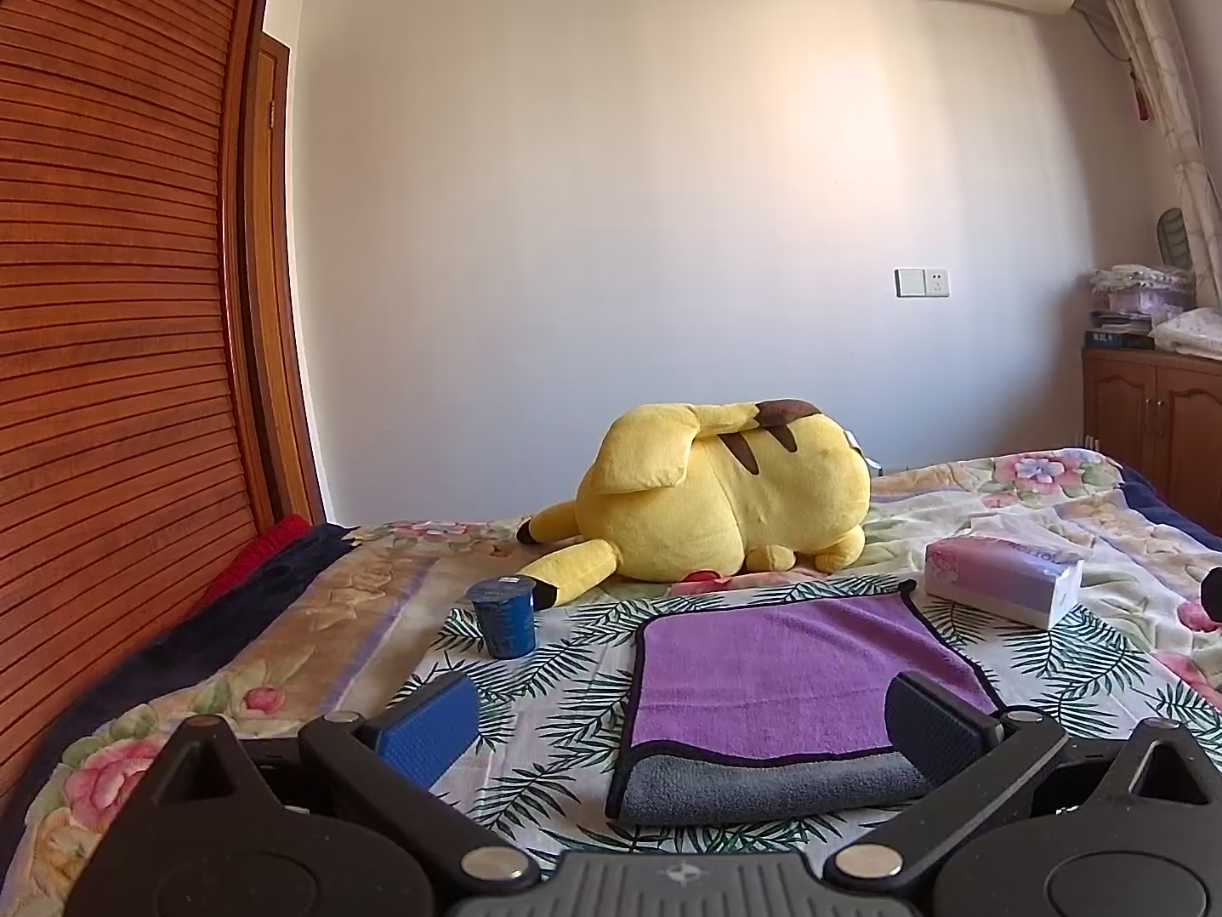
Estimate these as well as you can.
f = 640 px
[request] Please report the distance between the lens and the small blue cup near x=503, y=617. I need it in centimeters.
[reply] ~57.1 cm
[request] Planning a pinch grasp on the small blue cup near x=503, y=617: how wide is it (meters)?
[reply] ~0.057 m
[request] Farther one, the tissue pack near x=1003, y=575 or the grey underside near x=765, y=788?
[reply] the tissue pack
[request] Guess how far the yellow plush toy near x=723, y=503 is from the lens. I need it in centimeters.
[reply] ~78.3 cm
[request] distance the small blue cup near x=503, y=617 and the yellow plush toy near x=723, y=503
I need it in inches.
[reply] ~12.7 in
